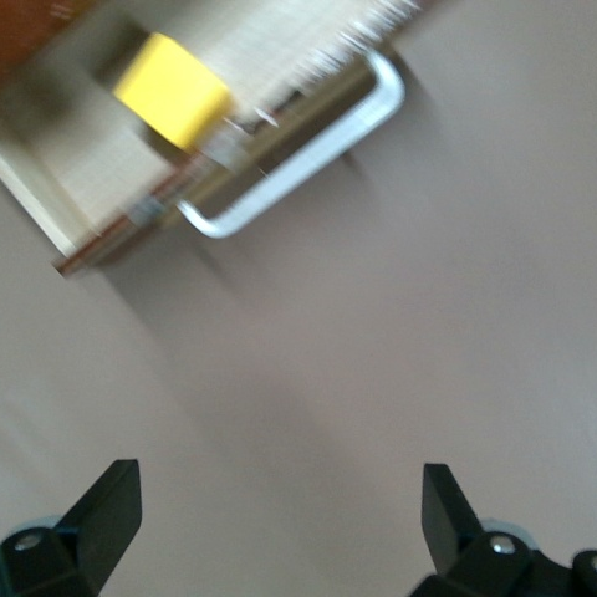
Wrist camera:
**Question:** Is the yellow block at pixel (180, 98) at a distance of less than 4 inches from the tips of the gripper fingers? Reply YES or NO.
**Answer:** NO

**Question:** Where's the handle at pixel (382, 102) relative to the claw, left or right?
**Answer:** Right, judging by the image.

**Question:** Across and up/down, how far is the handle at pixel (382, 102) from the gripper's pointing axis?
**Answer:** The in-plane displacement from the gripper axis to the handle at pixel (382, 102) amounts to 2.1 inches right and 6.5 inches up.

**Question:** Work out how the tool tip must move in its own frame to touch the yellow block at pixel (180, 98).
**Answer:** Shift 2.8 inches left, 6.6 inches up and 5.9 inches forward.

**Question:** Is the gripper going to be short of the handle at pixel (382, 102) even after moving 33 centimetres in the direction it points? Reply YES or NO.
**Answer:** NO

